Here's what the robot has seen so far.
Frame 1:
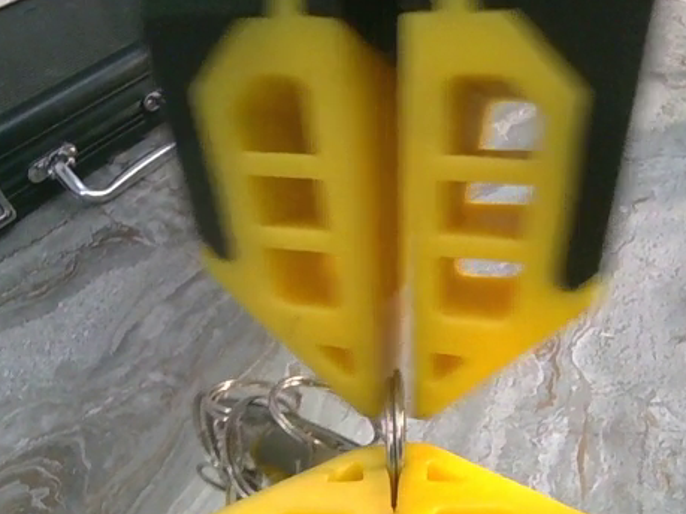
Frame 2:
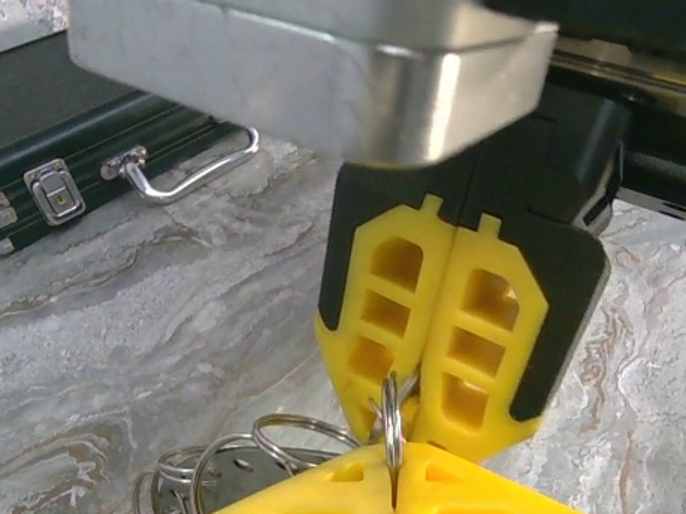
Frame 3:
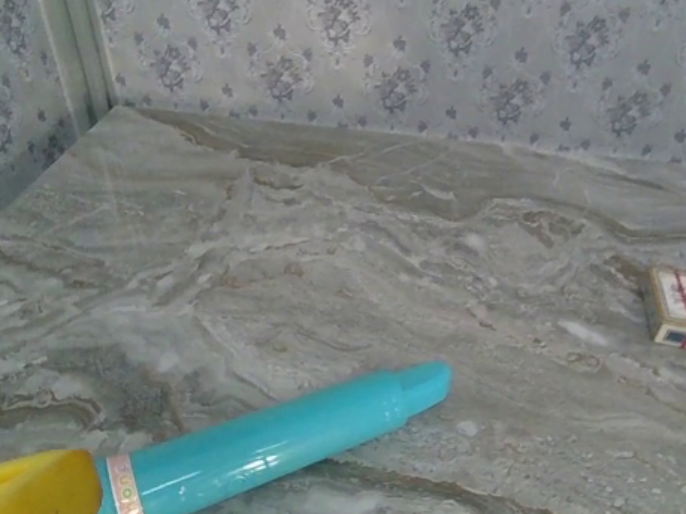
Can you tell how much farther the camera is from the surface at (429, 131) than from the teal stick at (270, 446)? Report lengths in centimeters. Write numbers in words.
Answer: Thirty-four centimetres.
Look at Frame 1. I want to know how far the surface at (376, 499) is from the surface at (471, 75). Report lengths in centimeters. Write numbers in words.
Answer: Five centimetres.
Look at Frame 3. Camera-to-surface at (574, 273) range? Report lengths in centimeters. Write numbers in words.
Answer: Forty-two centimetres.
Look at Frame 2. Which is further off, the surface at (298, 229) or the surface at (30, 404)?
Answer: The surface at (298, 229).
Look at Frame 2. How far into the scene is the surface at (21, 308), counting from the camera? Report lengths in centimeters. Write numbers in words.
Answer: Thirty-six centimetres.
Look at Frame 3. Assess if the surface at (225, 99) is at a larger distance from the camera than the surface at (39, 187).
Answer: Yes.
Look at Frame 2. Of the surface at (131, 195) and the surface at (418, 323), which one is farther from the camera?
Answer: The surface at (131, 195).
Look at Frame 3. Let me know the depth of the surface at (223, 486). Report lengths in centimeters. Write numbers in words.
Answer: Twenty-six centimetres.
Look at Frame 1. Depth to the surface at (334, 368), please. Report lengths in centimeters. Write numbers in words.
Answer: Nine centimetres.
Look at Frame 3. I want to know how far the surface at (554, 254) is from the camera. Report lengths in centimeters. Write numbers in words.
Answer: Forty-four centimetres.
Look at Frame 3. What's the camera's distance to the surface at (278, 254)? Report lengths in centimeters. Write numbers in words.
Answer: Forty-three centimetres.
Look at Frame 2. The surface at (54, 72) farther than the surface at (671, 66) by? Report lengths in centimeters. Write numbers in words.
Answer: Thirty-eight centimetres.
